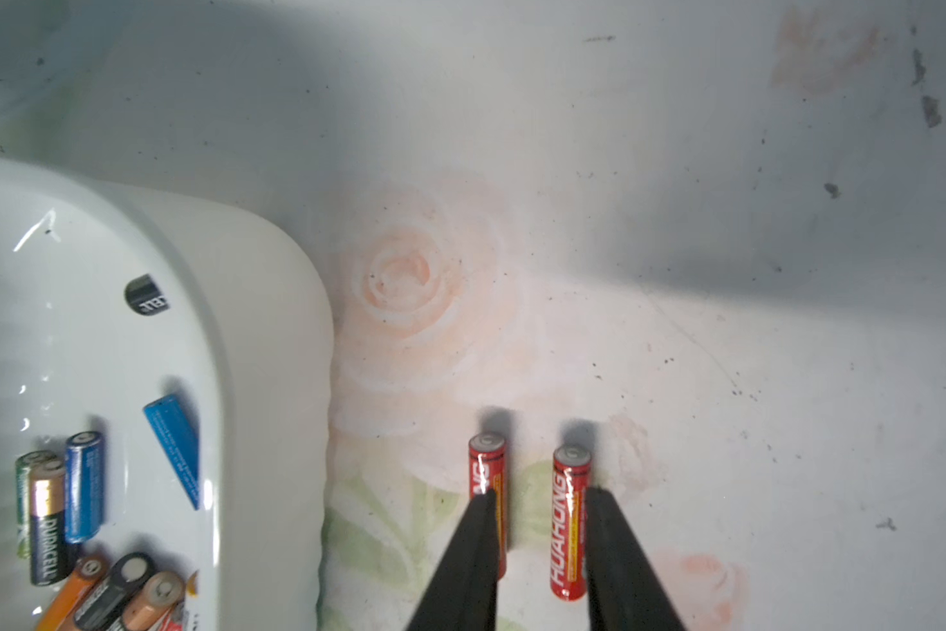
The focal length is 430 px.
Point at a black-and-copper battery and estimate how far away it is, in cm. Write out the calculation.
Position in the image: (46, 480)
Edges: (48, 460), (52, 583)
Size in the image = sqrt((52 - 48)**2 + (583 - 460)**2) = 123 px
True size ~ 5.3 cm
Distance from the camera = focal length * true size / size in the image = 430 * 5.3 / 123 = 18.5 cm
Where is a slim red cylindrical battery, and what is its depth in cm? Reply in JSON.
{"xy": [573, 461], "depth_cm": 14.7}
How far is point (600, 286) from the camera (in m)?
0.148
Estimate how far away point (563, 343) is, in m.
0.152
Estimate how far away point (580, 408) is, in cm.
15.4
